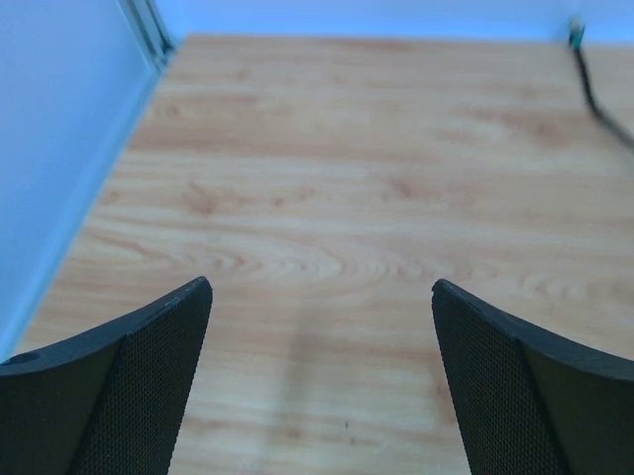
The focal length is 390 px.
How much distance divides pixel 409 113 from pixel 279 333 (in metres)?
0.26

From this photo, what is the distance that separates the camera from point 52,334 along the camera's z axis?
0.30 m

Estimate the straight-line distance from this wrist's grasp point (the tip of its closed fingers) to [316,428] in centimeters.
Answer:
14.5

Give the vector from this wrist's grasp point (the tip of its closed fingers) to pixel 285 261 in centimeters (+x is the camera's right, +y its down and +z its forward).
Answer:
(-3.0, -0.3, 16.9)

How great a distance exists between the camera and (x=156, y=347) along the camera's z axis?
0.332 feet

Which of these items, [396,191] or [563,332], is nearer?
[563,332]

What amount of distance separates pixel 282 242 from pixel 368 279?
0.08 m

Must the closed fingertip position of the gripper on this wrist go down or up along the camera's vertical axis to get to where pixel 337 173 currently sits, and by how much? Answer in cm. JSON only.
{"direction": "up", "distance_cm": 8.3}

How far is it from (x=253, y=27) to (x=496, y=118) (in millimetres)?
326

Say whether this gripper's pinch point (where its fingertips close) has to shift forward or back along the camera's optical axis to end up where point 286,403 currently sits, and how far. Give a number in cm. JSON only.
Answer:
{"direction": "forward", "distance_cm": 11.1}

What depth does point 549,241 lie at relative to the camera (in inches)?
12.35

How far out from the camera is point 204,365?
0.28 meters

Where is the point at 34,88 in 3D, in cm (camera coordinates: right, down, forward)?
(-26.8, -14.1, 35.3)

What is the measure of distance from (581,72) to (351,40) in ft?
0.87

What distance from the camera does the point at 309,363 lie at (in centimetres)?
27.4

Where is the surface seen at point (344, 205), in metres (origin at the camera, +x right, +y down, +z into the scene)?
(0.018, -0.031, 0.345)

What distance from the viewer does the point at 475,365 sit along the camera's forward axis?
0.354 ft

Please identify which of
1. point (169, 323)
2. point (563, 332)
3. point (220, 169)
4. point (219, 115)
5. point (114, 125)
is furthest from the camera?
point (114, 125)

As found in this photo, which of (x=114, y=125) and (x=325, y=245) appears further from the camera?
(x=114, y=125)

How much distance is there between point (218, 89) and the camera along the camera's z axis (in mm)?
446

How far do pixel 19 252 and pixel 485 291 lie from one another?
1.318ft

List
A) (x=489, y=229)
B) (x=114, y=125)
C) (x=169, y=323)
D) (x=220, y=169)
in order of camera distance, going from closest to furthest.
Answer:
(x=169, y=323)
(x=489, y=229)
(x=220, y=169)
(x=114, y=125)

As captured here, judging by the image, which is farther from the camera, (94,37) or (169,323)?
(94,37)

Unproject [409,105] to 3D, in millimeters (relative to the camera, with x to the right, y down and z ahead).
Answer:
(91, -143, 409)

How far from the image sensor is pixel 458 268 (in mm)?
306

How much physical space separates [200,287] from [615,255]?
322mm

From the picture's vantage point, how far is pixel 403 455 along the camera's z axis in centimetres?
23.9
